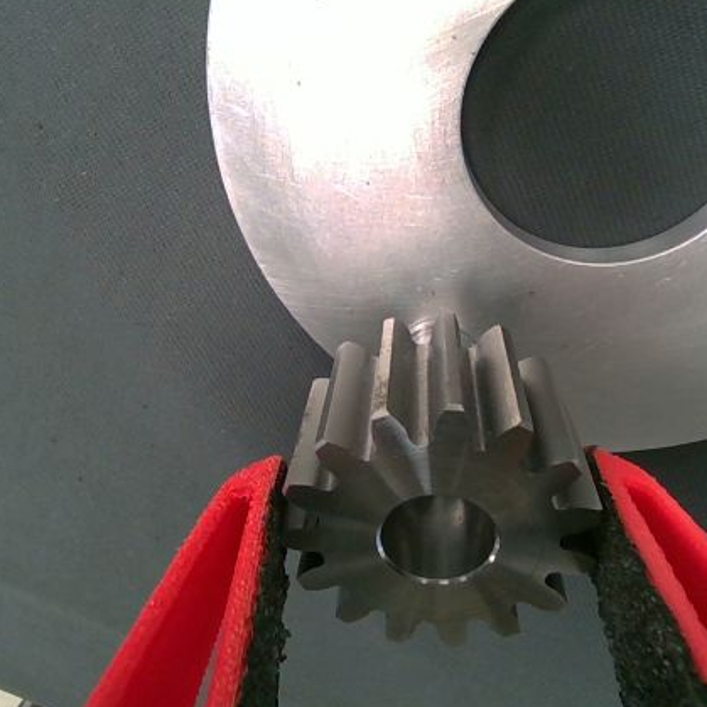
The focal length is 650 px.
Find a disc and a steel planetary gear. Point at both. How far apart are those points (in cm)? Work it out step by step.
Disc: at (356, 12), depth ≈ 9.9 cm
Steel planetary gear: at (439, 485), depth ≈ 8.1 cm
Gap across the image ≈ 6.8 cm
Depth gap = 9.9 − 8.1 = 1.8 cm
Distance = √(gap across the image² + depth gap²) = √(6.8² + 1.8²) = 7.0 cm
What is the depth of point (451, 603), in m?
0.090
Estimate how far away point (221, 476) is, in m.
0.159
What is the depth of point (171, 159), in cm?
12.2
